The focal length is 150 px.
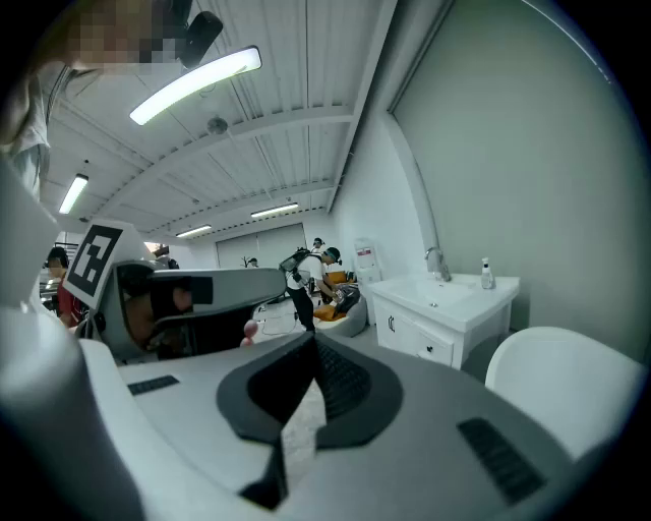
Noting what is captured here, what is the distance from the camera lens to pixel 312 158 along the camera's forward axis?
246.5 cm

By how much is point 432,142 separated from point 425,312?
4.395ft

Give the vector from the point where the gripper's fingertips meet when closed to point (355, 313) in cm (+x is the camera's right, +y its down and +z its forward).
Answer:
(48.2, 67.9, 187.4)

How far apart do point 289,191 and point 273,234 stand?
133.5 cm

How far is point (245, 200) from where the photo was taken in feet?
10.608

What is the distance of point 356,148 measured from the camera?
205.8 cm

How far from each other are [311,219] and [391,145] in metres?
3.128

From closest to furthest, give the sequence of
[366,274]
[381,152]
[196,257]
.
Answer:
[381,152] < [366,274] < [196,257]

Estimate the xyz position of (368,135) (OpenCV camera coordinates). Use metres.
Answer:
(0.622, -1.594, 1.609)

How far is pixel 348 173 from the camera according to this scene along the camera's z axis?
2715 mm

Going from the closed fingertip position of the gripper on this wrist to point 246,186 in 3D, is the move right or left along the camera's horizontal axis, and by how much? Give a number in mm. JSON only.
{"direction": "left", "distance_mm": 1522}

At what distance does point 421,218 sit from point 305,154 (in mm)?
2147

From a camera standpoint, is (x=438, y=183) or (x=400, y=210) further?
(x=400, y=210)

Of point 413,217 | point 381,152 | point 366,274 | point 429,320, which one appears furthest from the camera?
point 366,274

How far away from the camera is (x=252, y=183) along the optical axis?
279.4 cm

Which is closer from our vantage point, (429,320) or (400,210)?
(429,320)

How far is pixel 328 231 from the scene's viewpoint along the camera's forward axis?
4276 millimetres

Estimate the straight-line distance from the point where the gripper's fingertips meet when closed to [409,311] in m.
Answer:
0.926

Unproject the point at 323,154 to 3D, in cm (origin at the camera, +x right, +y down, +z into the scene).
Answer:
(6.5, -187.9, 241.4)

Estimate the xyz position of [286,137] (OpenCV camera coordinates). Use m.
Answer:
(-0.489, -1.760, 1.846)

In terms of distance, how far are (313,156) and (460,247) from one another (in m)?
2.573

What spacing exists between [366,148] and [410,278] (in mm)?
1763

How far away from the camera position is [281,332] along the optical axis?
8.227 feet

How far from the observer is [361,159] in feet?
6.611

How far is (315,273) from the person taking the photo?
6.855 feet

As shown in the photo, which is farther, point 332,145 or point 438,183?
point 332,145

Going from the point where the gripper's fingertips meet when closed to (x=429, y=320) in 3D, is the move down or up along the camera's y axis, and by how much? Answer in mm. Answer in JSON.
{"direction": "down", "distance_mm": 244}
